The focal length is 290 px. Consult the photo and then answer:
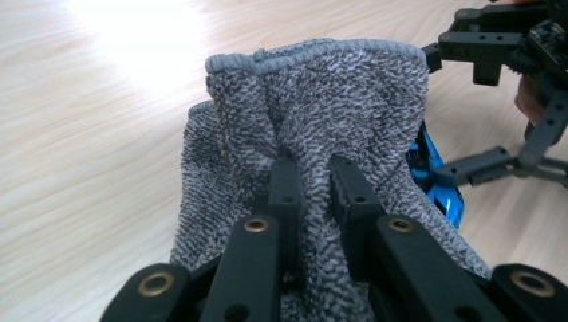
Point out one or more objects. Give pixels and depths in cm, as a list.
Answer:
- car (437, 185): 18.8 cm
- cloth (322, 94): 9.3 cm

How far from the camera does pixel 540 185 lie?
24.1 centimetres

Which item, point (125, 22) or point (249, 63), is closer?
point (249, 63)

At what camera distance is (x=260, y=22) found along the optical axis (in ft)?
0.983

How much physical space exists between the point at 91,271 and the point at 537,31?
0.289m

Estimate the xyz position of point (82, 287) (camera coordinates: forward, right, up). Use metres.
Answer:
(0.145, -0.101, -0.063)

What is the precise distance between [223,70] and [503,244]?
0.224m

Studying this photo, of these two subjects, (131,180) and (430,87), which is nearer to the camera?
(131,180)

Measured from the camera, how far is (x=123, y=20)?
26.2 cm

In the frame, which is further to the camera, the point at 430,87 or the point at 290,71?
the point at 430,87

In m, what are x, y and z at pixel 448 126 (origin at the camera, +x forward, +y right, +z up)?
(0.262, 0.148, 0.031)

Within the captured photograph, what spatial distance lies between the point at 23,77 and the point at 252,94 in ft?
0.726

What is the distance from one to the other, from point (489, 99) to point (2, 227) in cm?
40.1

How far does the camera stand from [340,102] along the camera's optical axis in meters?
0.095

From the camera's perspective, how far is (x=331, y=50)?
3.71 inches

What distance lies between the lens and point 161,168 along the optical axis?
0.189 meters

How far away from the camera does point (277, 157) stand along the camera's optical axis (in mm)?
94

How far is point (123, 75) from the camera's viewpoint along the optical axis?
8.89 inches
